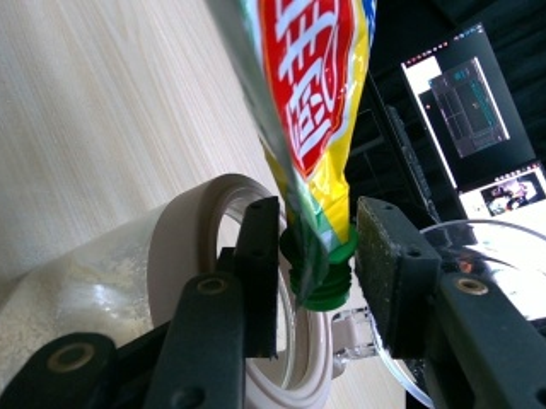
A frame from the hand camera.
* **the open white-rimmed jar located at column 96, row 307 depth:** 0.108 metres
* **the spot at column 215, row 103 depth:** 0.364 metres
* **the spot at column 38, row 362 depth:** 0.055 metres
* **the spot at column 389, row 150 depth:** 1.184 metres
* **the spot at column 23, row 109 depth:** 0.175 metres
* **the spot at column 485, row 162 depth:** 1.649 metres
